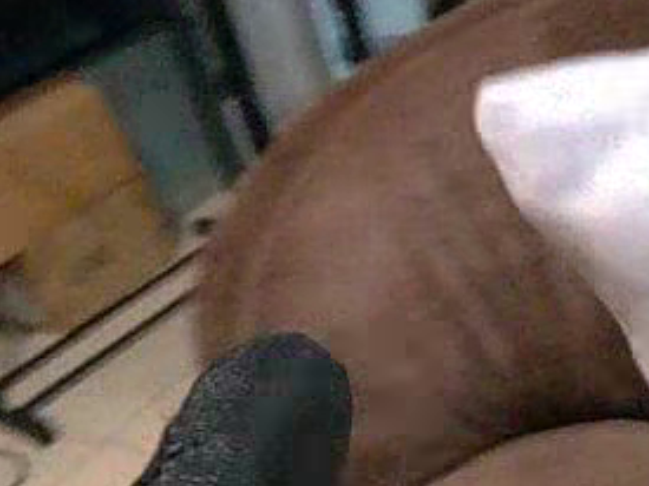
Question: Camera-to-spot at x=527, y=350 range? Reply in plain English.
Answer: Its depth is about 773mm.

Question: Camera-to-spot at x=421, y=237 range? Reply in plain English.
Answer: Its depth is about 756mm.

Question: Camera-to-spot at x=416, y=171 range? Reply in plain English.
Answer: Its depth is about 758mm.

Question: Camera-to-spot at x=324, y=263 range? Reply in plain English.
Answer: Its depth is about 745mm.

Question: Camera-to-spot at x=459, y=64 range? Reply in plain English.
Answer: Its depth is about 773mm.

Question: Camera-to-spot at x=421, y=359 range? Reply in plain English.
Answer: Its depth is about 765mm.

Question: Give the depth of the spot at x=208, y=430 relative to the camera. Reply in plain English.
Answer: Close to 77mm.

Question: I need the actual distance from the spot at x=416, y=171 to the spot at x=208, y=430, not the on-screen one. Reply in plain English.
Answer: My estimate is 690mm.

